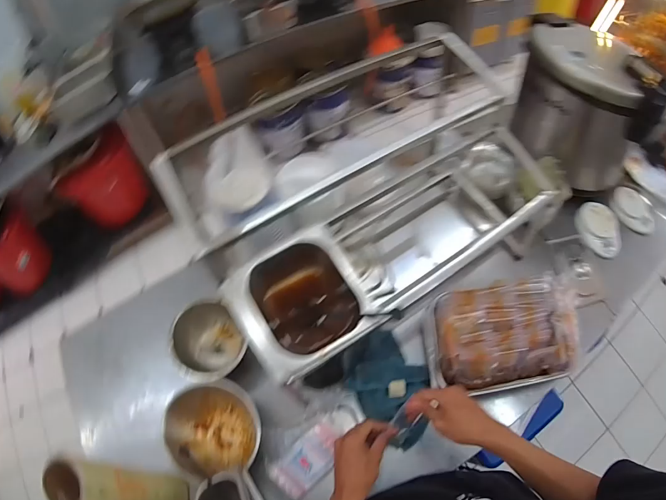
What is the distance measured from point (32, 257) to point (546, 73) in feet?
7.662

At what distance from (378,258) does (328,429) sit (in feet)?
1.287

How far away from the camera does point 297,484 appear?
1.945 feet

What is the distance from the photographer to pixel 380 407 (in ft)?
2.167

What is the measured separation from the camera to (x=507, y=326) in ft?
2.193

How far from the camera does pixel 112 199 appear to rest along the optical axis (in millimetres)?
1727

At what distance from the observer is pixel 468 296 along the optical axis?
718 mm

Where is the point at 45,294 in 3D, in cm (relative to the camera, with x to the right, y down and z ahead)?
(-166.9, 27.8, 176.3)

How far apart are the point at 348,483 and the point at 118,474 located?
13.38 inches

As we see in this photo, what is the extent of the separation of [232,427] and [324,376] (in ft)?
0.718

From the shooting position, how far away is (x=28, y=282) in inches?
64.58

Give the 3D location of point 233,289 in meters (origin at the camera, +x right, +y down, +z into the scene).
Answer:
(-0.144, 0.058, 0.544)

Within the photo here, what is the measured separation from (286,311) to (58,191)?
1.601 m

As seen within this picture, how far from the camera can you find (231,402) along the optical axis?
0.701 m

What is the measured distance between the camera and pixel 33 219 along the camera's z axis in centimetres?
152.0

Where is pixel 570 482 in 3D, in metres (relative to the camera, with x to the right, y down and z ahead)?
(0.288, 0.290, 0.340)

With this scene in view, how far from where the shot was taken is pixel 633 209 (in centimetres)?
81.4

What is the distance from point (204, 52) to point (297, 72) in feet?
2.178
